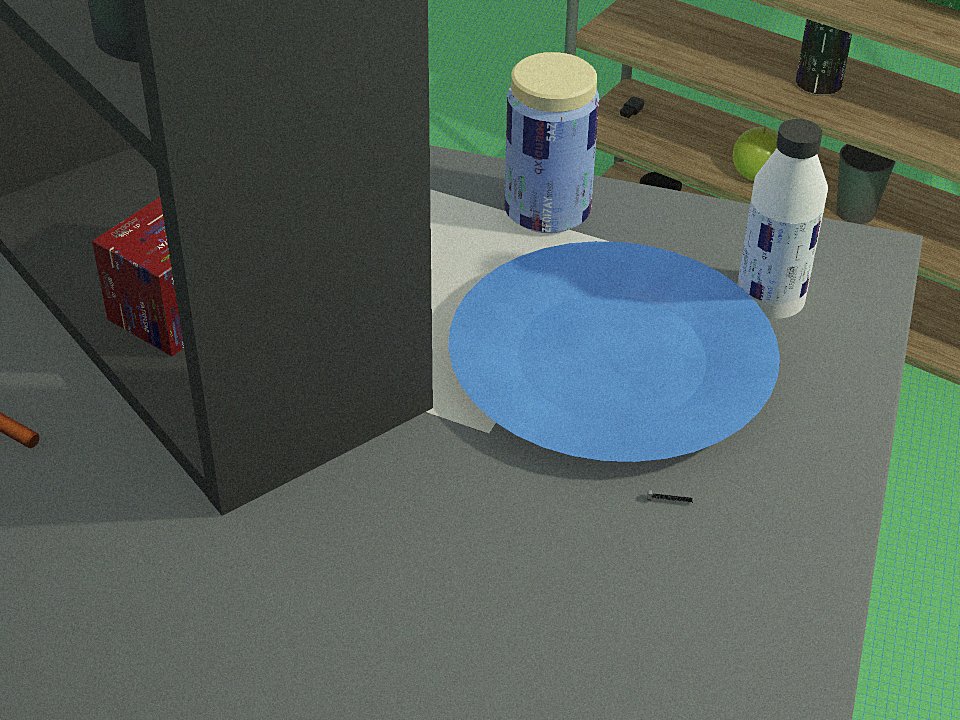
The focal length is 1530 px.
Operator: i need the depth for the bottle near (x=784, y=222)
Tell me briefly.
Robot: Estimated at 108.2 cm.
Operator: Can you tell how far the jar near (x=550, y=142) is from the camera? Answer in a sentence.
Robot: The camera is 114.9 cm from the jar near (x=550, y=142).
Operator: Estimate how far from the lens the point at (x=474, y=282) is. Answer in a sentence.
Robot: That's 116.8 cm.
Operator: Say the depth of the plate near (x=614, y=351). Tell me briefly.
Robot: Roughly 110.5 cm from the viewpoint.
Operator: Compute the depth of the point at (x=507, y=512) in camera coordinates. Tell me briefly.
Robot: Maybe 99.5 cm.
